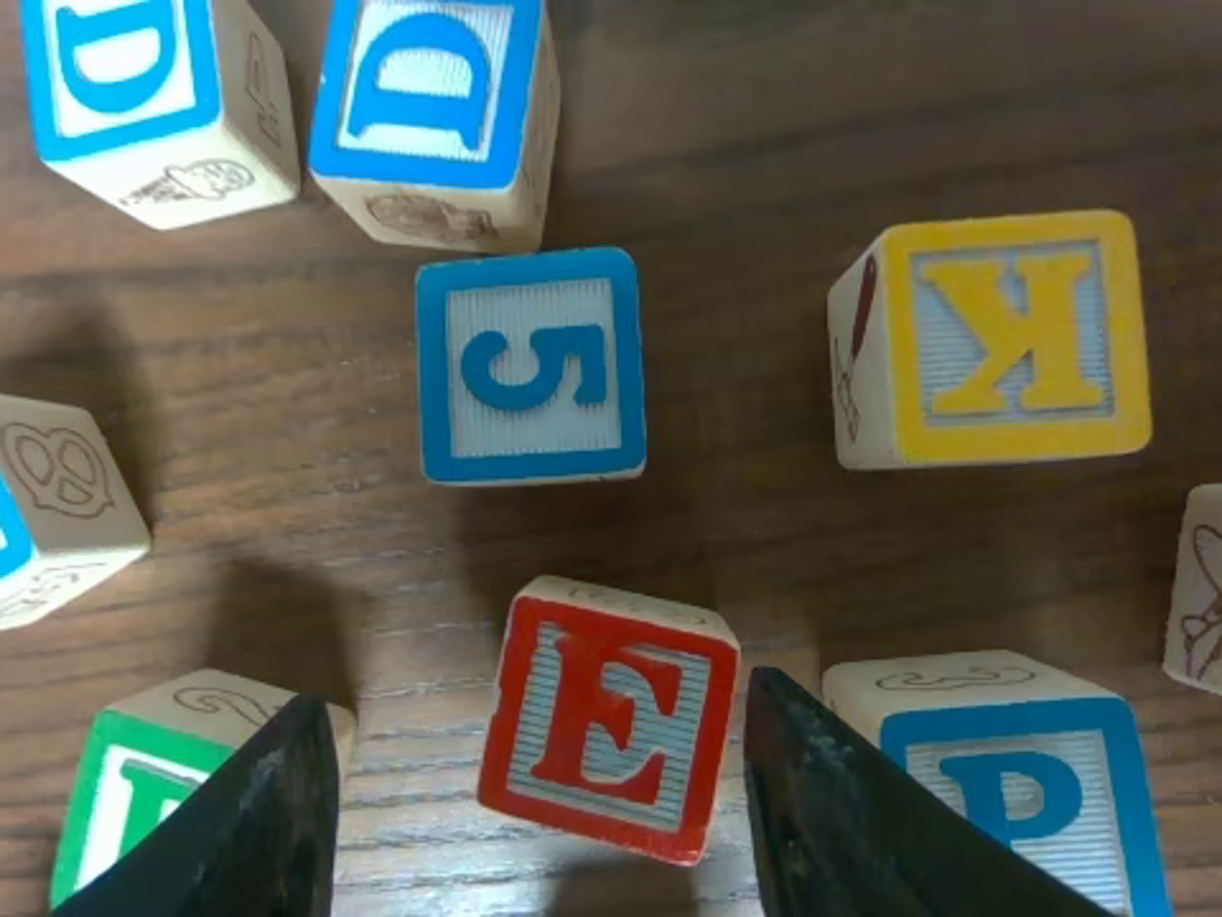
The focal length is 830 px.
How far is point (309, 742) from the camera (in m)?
0.092
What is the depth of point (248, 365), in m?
0.148
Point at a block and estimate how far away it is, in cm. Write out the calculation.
Location: (986, 306)
Opposite edges: (978, 219), (995, 463)
Size in the image = sqrt((995 - 978)**2 + (463 - 219)**2) = 245 px
True size ~ 3.1 cm
Distance = focal length * true size / size in the image = 830 * 3.1 / 245 = 10.5 cm
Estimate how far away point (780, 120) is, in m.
0.138
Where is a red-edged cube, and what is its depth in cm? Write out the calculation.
Location: (607, 739)
Opposite edges: (499, 695), (723, 742)
Size in the image = sqrt((723 - 499)**2 + (742 - 695)**2) = 229 px
True size ~ 2.9 cm
Distance = focal length * true size / size in the image = 830 * 2.9 / 229 = 10.5 cm
